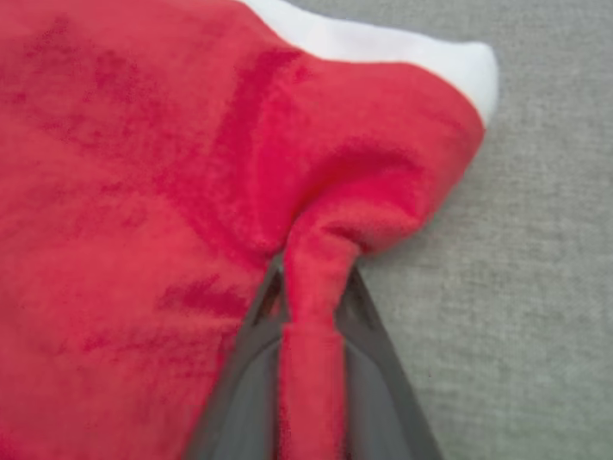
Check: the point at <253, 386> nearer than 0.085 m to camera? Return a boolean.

true

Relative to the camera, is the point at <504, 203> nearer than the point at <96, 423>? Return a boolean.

false

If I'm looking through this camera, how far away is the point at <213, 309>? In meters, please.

approximately 0.088 m

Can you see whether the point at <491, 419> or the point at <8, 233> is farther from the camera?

the point at <8, 233>

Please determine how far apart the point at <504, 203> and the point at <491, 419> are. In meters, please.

approximately 0.051 m

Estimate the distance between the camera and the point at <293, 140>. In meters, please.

approximately 0.094 m

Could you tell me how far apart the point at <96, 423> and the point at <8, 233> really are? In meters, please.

approximately 0.051 m

